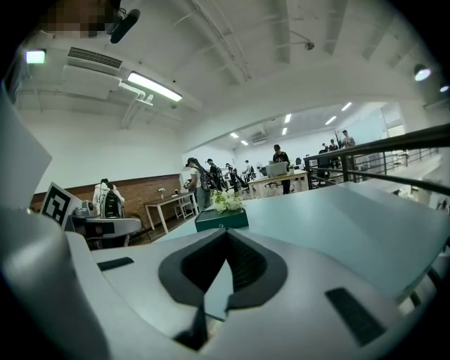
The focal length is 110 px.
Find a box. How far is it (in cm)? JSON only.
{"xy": [209, 219], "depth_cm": 45.1}
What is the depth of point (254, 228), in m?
0.416
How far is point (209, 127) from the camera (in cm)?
293.6
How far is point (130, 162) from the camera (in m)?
2.126
